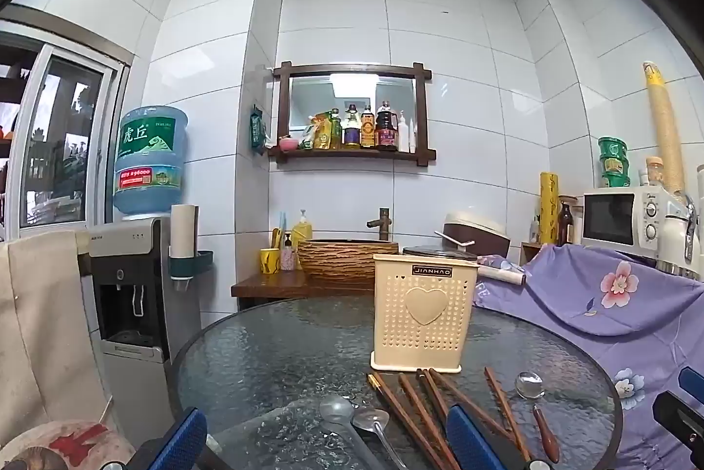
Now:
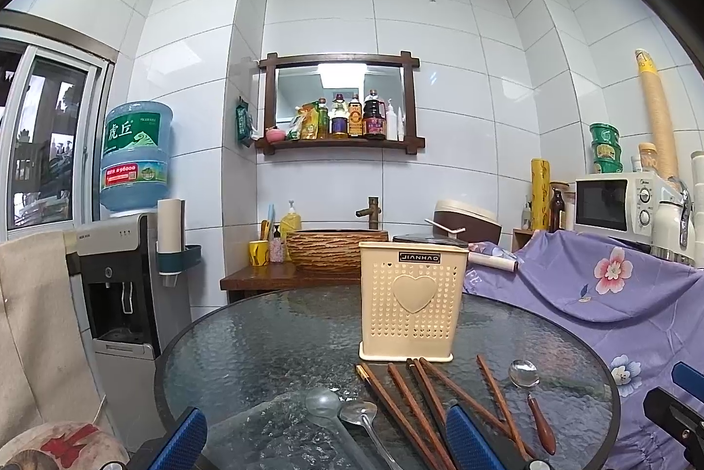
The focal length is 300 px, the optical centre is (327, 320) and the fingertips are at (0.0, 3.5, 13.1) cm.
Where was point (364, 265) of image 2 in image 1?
[378, 278]
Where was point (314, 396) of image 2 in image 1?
[328, 403]
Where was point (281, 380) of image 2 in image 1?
[294, 387]
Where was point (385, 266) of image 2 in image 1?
[398, 279]
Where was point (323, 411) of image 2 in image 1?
[337, 417]
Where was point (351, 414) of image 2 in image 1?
[364, 421]
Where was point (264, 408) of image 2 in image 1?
[279, 413]
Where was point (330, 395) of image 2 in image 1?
[344, 402]
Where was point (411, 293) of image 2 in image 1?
[422, 305]
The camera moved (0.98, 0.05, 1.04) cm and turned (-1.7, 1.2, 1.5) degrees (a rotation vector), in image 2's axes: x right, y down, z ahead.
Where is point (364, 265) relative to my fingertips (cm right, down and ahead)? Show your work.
Same point in image 1: (378, 278)
Lens distortion: small
Corrected for the turn = (378, 278) rotated by (1.7, -1.2, -1.5) degrees = (371, 268)
Parallax in x = 371 - 364 = 7 px, too small to triangulate
Estimated depth: about 36.5 cm
Right of the camera = (x - centre x) * depth / focal length = (364 - 327) * 36.5 / 300 = 4.5 cm
Down from the camera = (y - centre y) * depth / focal length = (265 - 320) * 36.5 / 300 = -6.7 cm
Offset = (right, down, depth) - fingertips = (4.5, -6.7, 36.5) - (0.0, 3.5, 13.1) = (4.5, -10.2, 23.4) cm
Between the fingers? no
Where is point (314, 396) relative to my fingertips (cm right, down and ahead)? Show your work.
Same point in image 1: (328, 403)
Lens distortion: small
Corrected for the turn = (328, 403) rotated by (1.7, -1.2, -1.5) degrees = (324, 394)
Parallax in x = 324 - 314 = 10 px
Pixels from centre = 324 - 327 = -3 px
Depth = (focal length * move right - pixels from centre * move ahead) / parallax = (300 * 0.98 - (-3) * 1.04) / 10 = (294 - (-3.12)) / 10 = 297.12 / 10 = 29.7 cm
Right of the camera: about -1.3 cm
Down from the camera: about 7.7 cm
Offset = (right, down, depth) - fingertips = (-1.3, 7.7, 29.7) - (0.0, 3.5, 13.1) = (-1.3, 4.2, 16.6) cm
Between the fingers? no
